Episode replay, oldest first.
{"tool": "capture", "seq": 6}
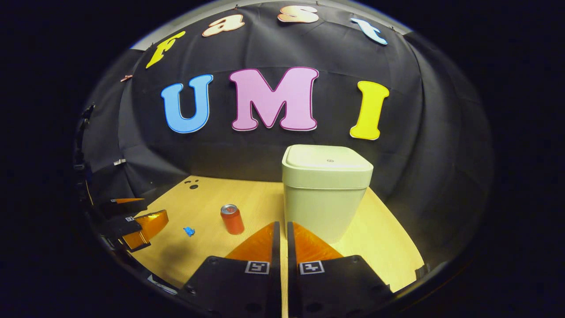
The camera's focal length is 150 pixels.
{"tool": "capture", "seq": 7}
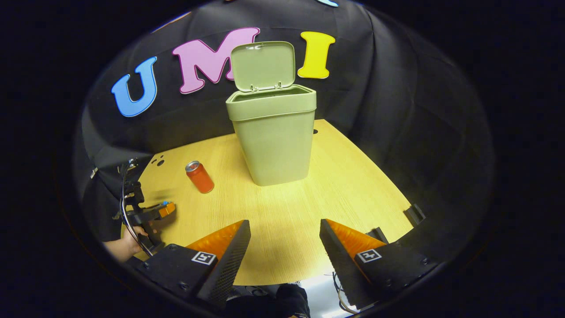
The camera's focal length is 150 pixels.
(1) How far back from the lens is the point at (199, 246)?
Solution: roughly 8.1 cm
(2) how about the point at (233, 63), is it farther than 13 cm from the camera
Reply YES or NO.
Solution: YES
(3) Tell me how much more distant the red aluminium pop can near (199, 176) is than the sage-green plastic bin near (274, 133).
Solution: roughly 6.3 cm
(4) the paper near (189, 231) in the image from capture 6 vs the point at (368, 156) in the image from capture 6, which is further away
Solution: the point at (368, 156) in the image from capture 6
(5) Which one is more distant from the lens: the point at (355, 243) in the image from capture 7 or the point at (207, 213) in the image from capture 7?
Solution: the point at (207, 213) in the image from capture 7
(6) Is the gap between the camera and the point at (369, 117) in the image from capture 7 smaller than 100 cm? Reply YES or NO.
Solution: YES
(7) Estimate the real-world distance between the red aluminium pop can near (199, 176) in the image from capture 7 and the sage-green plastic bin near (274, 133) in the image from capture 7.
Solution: roughly 27.0 cm
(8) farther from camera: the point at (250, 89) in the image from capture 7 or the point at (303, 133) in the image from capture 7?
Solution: the point at (250, 89) in the image from capture 7
